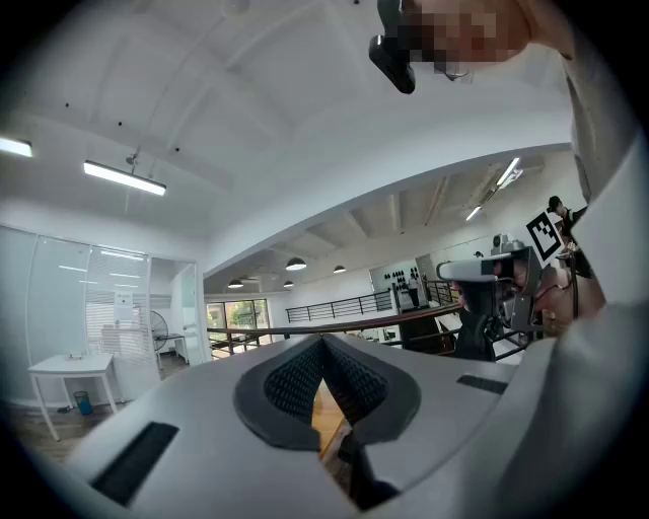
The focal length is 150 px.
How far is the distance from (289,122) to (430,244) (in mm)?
7140

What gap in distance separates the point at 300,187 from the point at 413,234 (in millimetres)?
6514

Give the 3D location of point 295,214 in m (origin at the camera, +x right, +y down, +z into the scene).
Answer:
(-0.328, -0.525, 1.745)

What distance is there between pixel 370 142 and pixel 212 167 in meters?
2.64

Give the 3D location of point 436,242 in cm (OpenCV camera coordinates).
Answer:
(523.4, -74.3, 610.6)

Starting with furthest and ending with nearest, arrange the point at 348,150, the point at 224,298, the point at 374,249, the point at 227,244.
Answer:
the point at 374,249 → the point at 224,298 → the point at 227,244 → the point at 348,150

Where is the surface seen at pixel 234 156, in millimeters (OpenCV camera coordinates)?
(-1533, -1774, 2134)

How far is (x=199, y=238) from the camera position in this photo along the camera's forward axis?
269.3 centimetres

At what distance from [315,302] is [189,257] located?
656.7cm

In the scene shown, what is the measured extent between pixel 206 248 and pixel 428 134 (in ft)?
13.46

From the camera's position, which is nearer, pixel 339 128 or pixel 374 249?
pixel 339 128

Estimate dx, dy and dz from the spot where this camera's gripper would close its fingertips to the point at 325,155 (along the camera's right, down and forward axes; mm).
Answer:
(13, -1367, 1612)

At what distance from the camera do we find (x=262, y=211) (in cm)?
207.7

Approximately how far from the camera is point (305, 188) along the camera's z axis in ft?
5.75

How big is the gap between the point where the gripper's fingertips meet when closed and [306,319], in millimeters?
8805

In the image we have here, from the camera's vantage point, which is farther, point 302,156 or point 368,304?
point 368,304

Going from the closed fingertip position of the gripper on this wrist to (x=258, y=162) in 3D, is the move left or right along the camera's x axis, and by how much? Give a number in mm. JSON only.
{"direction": "left", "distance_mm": 1204}

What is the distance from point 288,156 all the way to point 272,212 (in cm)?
97.4

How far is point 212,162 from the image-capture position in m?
2.05

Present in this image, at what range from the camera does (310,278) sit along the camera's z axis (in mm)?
8094

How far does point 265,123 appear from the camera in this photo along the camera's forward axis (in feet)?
5.84

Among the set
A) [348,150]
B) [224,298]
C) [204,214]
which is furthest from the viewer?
[224,298]

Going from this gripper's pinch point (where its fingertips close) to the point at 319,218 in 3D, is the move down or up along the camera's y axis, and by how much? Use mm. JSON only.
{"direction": "up", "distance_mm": 511}

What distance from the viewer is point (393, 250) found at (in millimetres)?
6749

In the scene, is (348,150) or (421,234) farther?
(421,234)

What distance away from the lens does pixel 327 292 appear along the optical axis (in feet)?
26.24

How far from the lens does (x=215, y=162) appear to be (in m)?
2.08
